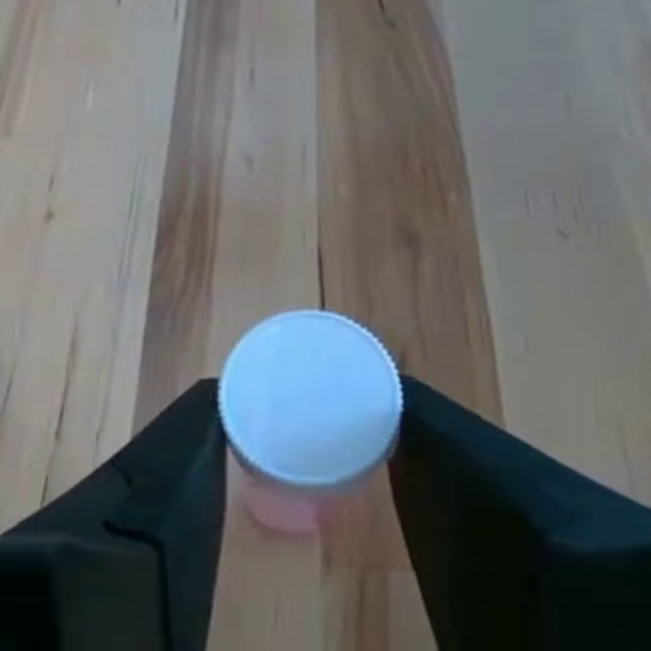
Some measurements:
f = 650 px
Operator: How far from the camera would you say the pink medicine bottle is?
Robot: ~0.09 meters
